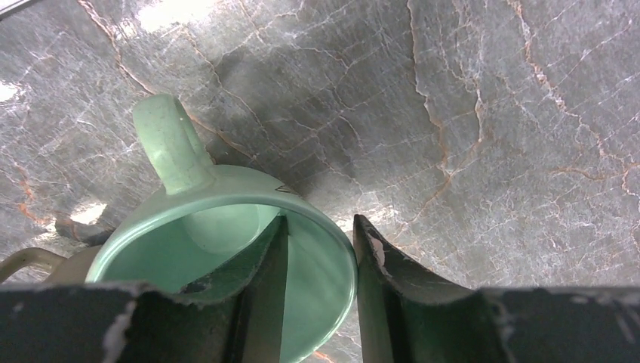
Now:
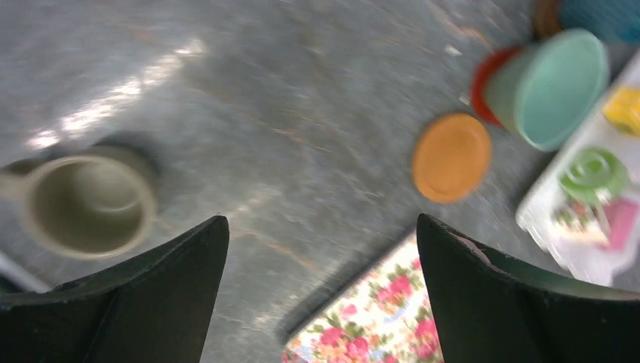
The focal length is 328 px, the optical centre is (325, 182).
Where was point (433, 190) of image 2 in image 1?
hidden
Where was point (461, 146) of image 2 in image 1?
hidden
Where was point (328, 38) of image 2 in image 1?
[476, 157]
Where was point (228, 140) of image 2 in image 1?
hidden
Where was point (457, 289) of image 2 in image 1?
on the gripper
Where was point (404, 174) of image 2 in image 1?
hidden
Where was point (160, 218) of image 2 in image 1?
hidden
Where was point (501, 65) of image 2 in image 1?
out of view
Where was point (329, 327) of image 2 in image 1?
out of view
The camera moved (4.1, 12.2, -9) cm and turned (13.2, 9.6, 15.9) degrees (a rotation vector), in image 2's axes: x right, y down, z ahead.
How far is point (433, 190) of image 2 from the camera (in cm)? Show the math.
Match in image 1: hidden, so can't triangulate
Depth by eye ≈ 32.6 cm
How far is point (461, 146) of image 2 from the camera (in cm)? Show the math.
Match in image 1: hidden, so can't triangulate
Depth by eye ≈ 31.9 cm
